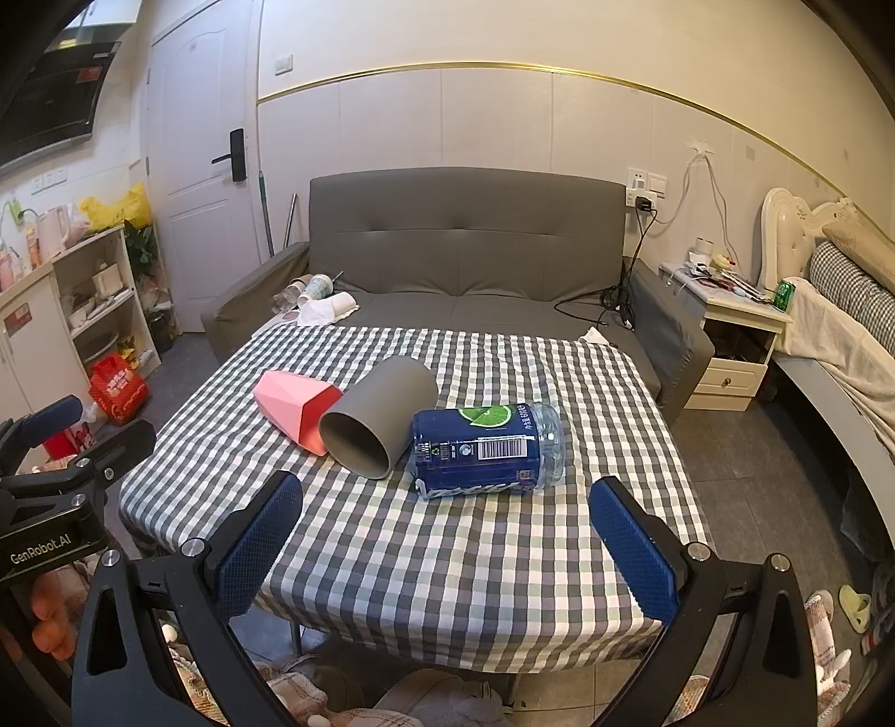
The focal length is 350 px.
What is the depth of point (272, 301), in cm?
105.7
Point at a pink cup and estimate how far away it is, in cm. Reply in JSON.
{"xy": [297, 406], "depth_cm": 27.8}
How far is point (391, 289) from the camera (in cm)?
122.3
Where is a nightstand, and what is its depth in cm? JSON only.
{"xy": [733, 330], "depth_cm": 101.2}
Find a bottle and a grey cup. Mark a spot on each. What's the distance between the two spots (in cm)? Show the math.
Bottle: at (484, 451), depth ≈ 23.8 cm
Grey cup: at (375, 423), depth ≈ 25.0 cm
Gap in the image plane ≈ 8.1 cm
Depth gap = 25.0 - 23.8 = 1.2 cm
Distance = √(gap in the image plane² + depth gap²) = √(8.1² + 1.2²) = 8.2 cm
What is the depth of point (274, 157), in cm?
111.3
